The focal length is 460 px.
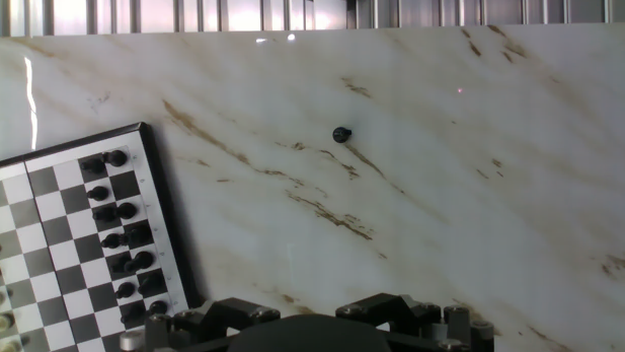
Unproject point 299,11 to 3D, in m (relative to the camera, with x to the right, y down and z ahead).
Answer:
(-0.012, -0.153, 0.426)

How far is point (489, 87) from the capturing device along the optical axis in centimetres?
42.5

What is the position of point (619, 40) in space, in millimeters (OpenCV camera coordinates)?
(288, -127, 426)

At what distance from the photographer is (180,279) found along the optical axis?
410mm

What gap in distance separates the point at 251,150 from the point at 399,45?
16.9 centimetres

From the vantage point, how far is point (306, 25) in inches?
16.80

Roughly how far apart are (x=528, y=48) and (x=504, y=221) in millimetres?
163

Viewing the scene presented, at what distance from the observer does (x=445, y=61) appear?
42.5 cm

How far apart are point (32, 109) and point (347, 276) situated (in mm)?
326

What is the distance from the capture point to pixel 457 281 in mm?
425

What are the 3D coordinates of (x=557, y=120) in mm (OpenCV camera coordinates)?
(228, -52, 426)

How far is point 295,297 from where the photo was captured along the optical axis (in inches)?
16.74

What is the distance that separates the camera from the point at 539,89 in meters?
0.426

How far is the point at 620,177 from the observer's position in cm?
42.6

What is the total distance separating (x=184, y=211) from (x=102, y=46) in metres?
0.168

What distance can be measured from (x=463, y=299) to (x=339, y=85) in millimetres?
229

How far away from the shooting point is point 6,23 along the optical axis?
0.423 m

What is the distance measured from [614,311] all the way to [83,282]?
48.5 centimetres
